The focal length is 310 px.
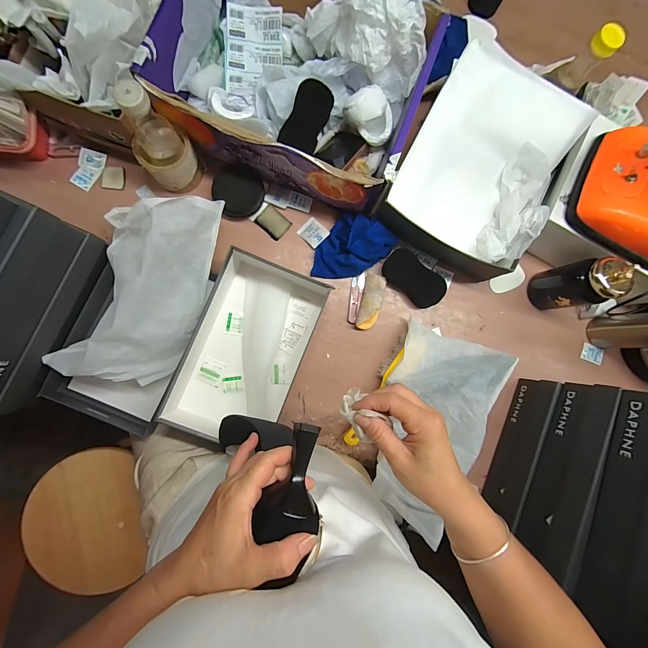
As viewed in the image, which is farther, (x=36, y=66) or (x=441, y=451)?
(x=36, y=66)

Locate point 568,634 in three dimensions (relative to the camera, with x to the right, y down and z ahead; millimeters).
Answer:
(213, 270, 268)

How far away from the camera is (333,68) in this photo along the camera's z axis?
0.50 metres

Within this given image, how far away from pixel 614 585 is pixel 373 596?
349mm

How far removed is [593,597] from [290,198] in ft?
2.37

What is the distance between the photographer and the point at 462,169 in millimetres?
573

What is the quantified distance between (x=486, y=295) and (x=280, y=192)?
1.489ft

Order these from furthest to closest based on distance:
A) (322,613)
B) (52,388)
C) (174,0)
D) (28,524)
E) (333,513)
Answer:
1. (28,524)
2. (52,388)
3. (174,0)
4. (333,513)
5. (322,613)

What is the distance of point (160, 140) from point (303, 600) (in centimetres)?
62.9

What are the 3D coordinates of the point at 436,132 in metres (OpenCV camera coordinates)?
(0.204, -0.346, 0.558)

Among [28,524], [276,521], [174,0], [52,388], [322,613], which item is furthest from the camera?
[28,524]

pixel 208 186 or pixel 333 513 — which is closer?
pixel 333 513

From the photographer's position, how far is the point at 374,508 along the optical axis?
1.224 feet

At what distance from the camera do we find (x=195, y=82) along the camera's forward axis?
53.1 centimetres

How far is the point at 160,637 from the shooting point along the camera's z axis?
19.0cm

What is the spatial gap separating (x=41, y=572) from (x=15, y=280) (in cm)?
58.4

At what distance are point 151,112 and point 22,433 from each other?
1.29m

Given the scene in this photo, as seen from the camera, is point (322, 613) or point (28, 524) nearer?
point (322, 613)

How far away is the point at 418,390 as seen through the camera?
52.5cm

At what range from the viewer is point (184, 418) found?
1.803 feet

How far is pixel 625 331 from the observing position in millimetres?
575

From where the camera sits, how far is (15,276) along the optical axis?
1.279 ft

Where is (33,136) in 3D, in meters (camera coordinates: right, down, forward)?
(-0.496, -0.320, 0.527)
